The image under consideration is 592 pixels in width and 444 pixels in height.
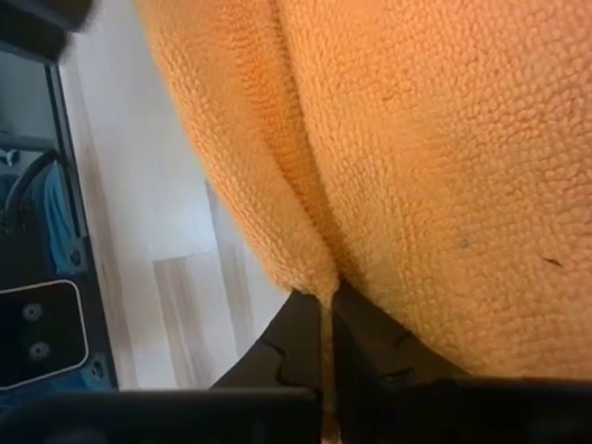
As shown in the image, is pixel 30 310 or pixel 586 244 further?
pixel 30 310

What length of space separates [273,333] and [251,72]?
0.208 ft

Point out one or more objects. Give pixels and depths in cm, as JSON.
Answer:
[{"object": "orange towel", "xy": [314, 271], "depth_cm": 9.5}]

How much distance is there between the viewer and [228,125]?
9.9 centimetres

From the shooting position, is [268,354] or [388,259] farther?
[388,259]

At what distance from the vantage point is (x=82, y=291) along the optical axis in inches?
7.70

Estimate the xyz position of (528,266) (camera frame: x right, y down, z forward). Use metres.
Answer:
(0.042, 0.008, 0.077)

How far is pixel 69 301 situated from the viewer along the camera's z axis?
0.19 metres

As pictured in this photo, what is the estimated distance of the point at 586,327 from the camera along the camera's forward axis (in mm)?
72

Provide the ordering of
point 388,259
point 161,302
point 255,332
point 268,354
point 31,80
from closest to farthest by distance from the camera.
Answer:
1. point 268,354
2. point 388,259
3. point 255,332
4. point 161,302
5. point 31,80

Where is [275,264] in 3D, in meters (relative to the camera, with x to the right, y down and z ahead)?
(-0.005, 0.010, 0.097)

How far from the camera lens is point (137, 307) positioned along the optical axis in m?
0.18

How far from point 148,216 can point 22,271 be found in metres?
0.07

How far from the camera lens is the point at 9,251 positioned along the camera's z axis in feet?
0.61

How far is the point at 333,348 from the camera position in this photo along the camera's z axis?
9.2cm

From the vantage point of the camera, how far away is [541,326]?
76mm

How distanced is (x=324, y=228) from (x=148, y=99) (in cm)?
9.8

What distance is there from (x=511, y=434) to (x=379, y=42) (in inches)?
3.11
